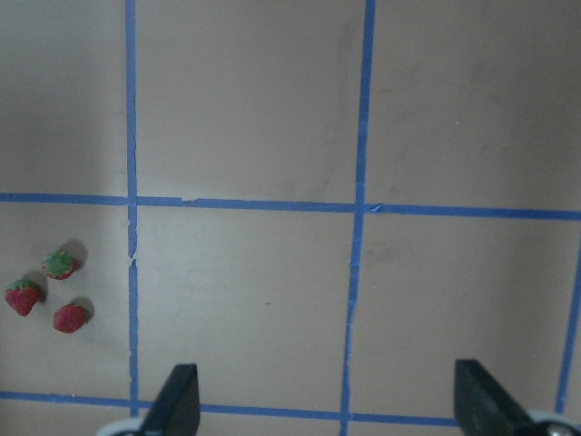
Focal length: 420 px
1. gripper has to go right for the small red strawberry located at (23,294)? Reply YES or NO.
NO
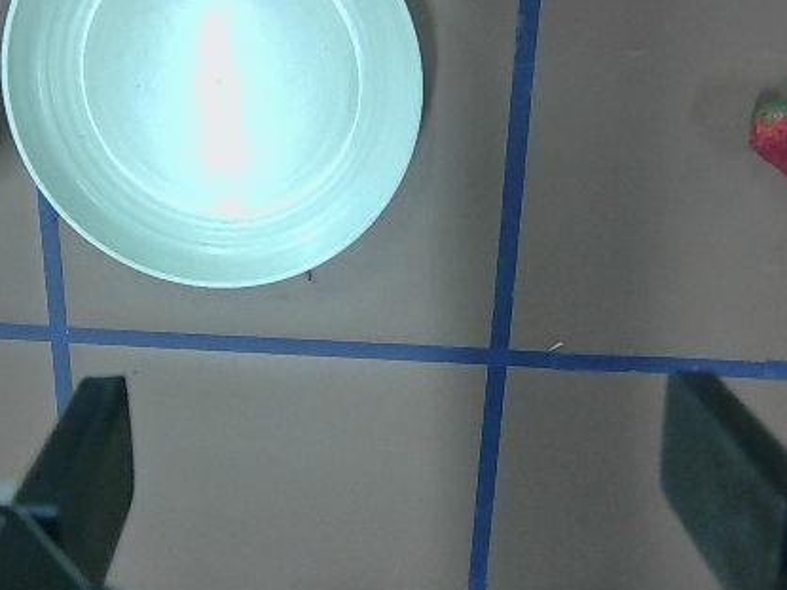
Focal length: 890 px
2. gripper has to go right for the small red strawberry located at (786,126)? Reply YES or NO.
YES
